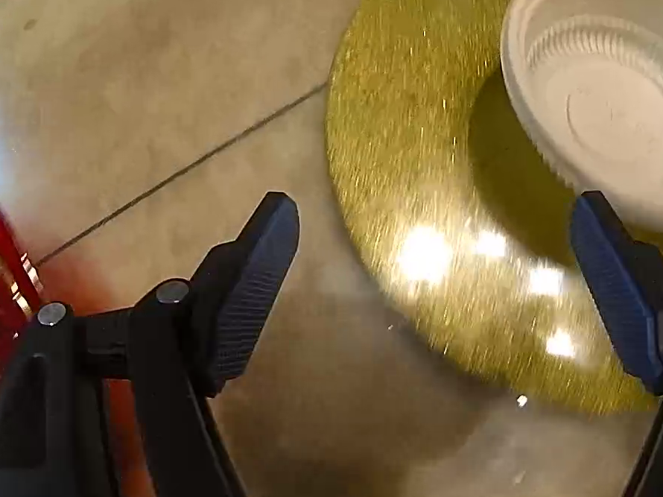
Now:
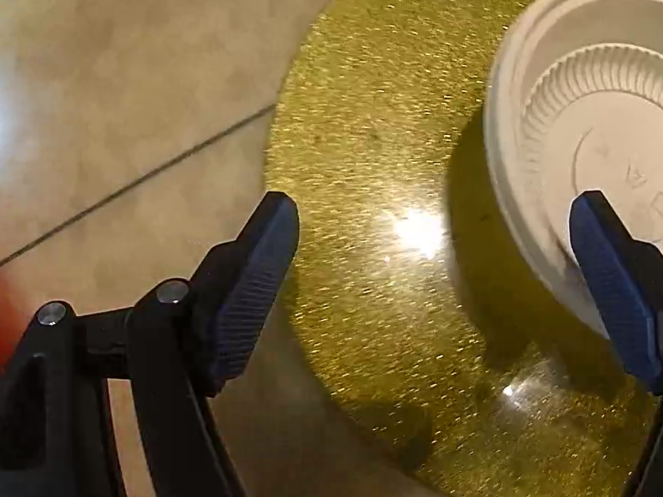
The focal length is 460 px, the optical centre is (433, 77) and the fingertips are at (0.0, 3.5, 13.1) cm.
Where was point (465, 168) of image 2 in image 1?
[483, 118]
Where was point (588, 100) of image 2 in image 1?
[573, 61]
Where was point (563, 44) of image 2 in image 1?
[550, 18]
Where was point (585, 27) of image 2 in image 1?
[567, 5]
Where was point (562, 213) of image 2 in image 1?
[562, 143]
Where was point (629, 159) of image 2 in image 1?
[610, 104]
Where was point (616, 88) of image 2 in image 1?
[595, 51]
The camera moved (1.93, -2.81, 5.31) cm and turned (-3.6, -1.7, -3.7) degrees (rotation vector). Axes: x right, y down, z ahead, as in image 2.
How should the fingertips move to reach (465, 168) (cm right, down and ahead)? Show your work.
Match in image 1: (483, 118)
Lens distortion: small
Corrected for the turn = (483, 118) rotated by (3.6, 1.7, 3.7) degrees = (495, 93)
Parallax in y = 93 - 168 = -75 px
Pixels from centre = 93 - 77 = 16 px
Depth = (focal length · move down - pixels from centre · move ahead) / parallax = (460 · (-2.81) - 16 · 5.31) / (-75) = (-1292.6 - 84.96) / (-75) = -1377.56 / (-75) = 18.4 cm
Right of the camera = (x - centre x) · depth / focal length = (465 - 433) · 18.4 / 460 = 1.3 cm
Down from the camera = (y - centre y) · depth / focal length = (168 - 77) · 18.4 / 460 = 3.6 cm
Offset = (right, down, depth) - fingertips = (1.3, 3.6, 18.4) - (0.0, 3.5, 13.1) = (1.3, 0.1, 5.3) cm
Would the fingertips close on that exact spot? no
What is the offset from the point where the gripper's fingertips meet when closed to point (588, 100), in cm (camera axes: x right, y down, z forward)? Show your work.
Match in image 1: (573, 61)
Lens distortion: small
Corrected for the turn = (573, 61) rotated by (3.6, 1.7, 3.7) degrees = (590, 41)
Parallax in y = 41 - 100 = -59 px
Pixels from centre = 41 - 77 = -36 px
Depth = (focal length · move down - pixels from centre · move ahead) / parallax = (460 · (-2.81) - (-36) · 5.31) / (-59) = (-1292.6 - (-191.16)) / (-59) = -1101.44 / (-59) = 18.7 cm
Right of the camera ≈ 6.5 cm
Down from the camera ≈ 1.0 cm
Offset = (right, down, depth) - fingertips = (6.5, 1.0, 18.7) - (0.0, 3.5, 13.1) = (6.5, -2.5, 5.6) cm
Would the fingertips close on that exact spot? no
